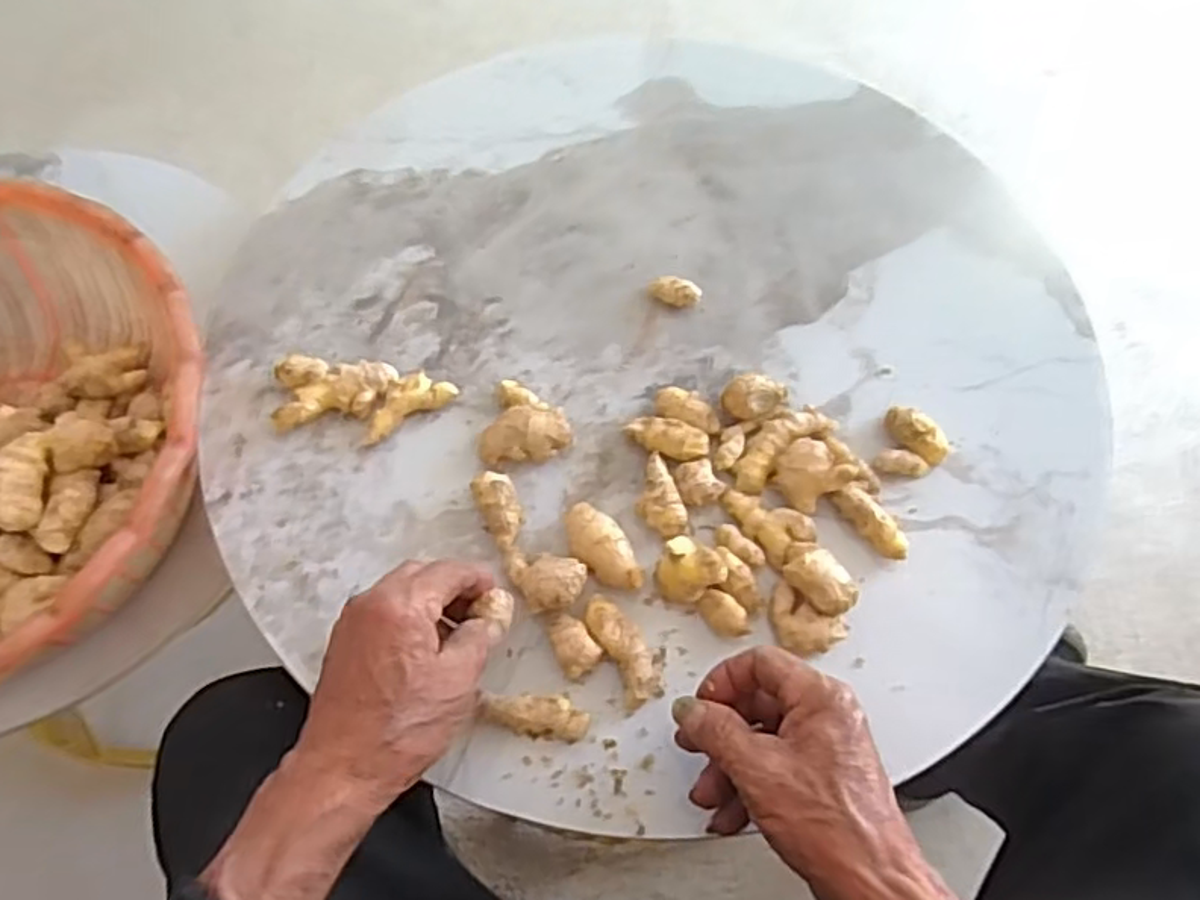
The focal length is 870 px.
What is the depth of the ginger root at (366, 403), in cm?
54.6
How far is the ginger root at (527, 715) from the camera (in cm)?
46.6
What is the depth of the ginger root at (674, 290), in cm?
58.2
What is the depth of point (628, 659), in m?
0.470
